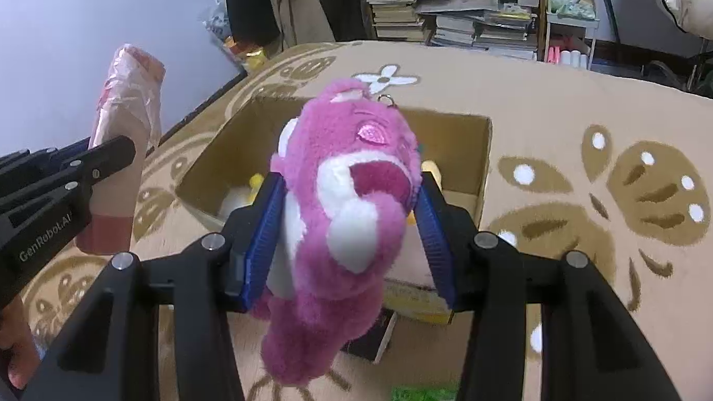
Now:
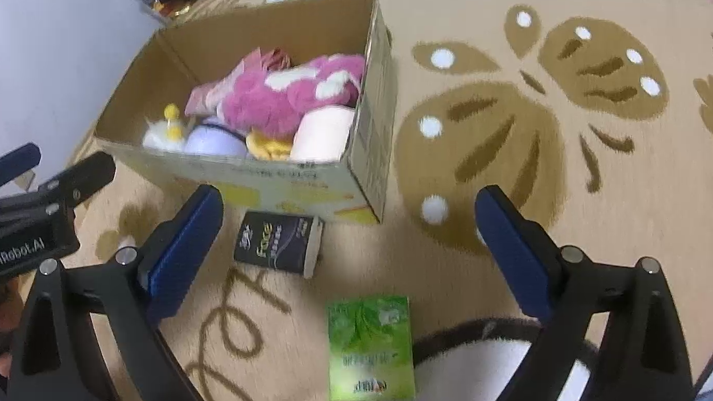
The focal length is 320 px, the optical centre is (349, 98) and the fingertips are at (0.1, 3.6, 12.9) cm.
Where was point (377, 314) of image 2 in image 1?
out of view
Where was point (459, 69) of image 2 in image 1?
[537, 187]
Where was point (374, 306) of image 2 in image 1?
[436, 395]
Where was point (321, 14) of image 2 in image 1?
[433, 128]
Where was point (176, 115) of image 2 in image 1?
[261, 183]
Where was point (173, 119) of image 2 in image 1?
[258, 187]
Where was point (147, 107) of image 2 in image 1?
[229, 172]
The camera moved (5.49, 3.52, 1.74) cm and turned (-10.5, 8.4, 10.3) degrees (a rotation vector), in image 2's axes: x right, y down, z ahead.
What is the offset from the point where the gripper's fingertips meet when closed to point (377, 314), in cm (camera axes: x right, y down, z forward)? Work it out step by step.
Same point in image 1: out of view, so can't triangulate
Depth ≈ 16.9 cm
Right of the camera ≈ 1.8 cm
Down from the camera ≈ 13.8 cm
From the fingertips = (right, down, depth) − fingertips = (1.8, 13.8, 16.9) − (0.1, 3.6, 12.9) = (1.7, 10.2, 4.0) cm
Would closing now pinch that exact spot? no
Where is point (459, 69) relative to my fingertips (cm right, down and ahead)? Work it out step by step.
Same point in image 1: (537, 187)
Lens distortion: too large to triangulate
Depth ≈ 31.3 cm
Right of the camera ≈ 11.3 cm
Down from the camera ≈ -3.0 cm
From the fingertips = (right, down, depth) − fingertips = (11.3, -3.0, 31.3) − (0.1, 3.6, 12.9) = (11.2, -6.6, 18.4) cm
Would closing now pinch that exact spot? no
